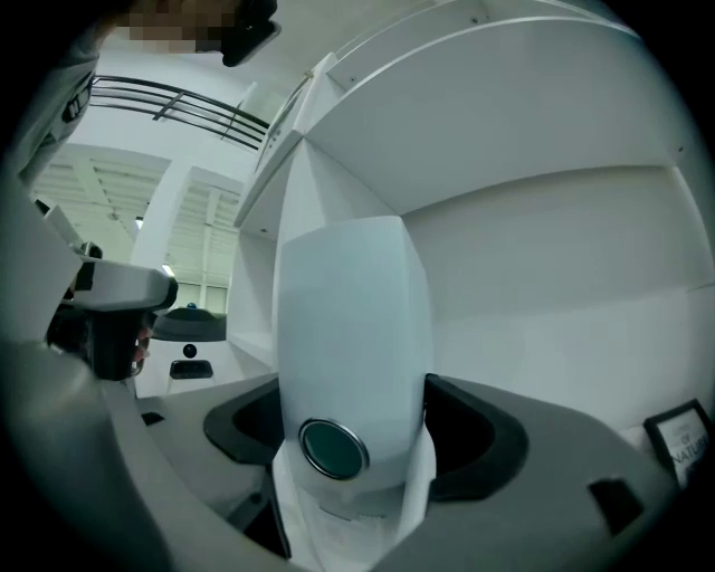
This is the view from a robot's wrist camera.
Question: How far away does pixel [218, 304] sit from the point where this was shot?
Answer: Approximately 464.9 centimeters

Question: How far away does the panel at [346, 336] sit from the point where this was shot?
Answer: Approximately 7.9 centimeters

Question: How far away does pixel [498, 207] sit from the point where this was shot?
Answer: Approximately 22.0 centimeters

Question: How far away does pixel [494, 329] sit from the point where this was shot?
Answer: Approximately 21.7 centimeters

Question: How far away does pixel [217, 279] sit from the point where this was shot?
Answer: Approximately 386.6 centimeters

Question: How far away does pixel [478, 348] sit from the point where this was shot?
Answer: Approximately 22.9 centimeters

